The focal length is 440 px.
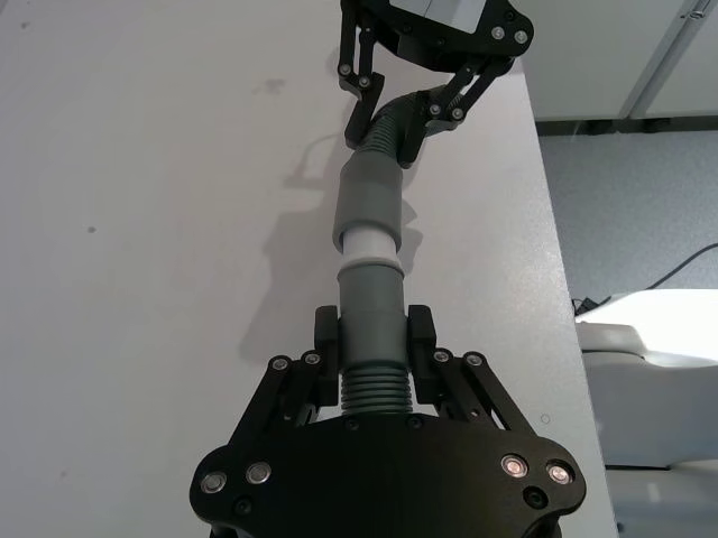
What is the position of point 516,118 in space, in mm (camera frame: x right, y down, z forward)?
(127, -123, 353)

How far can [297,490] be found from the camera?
0.338 ft

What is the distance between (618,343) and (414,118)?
0.673 m

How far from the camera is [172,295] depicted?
0.267 m

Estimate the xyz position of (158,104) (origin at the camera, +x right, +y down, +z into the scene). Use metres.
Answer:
(-0.165, -0.138, 0.363)

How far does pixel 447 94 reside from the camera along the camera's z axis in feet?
0.656

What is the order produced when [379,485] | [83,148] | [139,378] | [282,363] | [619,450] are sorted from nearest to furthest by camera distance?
[379,485] → [282,363] → [139,378] → [83,148] → [619,450]

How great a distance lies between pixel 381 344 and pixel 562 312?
0.163 metres

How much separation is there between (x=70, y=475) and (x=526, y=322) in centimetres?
25.7

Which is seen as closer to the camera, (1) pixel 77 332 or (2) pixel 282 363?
(2) pixel 282 363

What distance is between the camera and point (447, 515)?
0.318ft

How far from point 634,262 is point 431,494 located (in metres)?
1.337

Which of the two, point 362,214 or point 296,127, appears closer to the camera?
point 362,214

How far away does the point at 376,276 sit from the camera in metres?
0.170

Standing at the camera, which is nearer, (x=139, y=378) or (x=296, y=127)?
(x=139, y=378)

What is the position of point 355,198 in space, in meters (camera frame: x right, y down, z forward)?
(-0.001, -0.030, 0.184)

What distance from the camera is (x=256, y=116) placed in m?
0.359

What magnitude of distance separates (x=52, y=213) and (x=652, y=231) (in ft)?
4.713

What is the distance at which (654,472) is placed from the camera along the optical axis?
635mm

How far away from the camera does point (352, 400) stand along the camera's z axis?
0.151 meters

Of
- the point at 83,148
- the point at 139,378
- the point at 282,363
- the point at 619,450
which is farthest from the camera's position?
the point at 619,450

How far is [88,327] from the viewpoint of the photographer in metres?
0.252

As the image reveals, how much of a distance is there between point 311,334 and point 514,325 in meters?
0.122
